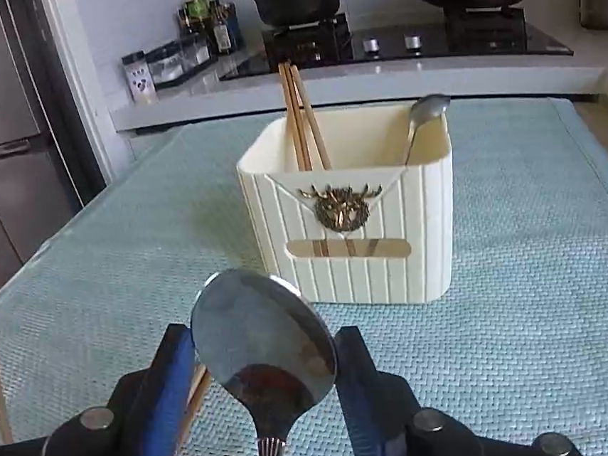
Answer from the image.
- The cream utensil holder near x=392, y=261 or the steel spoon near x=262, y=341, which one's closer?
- The steel spoon
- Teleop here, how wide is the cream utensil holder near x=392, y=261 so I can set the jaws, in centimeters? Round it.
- Around 15 centimeters
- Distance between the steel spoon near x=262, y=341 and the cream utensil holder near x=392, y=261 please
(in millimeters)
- Around 234 millimeters
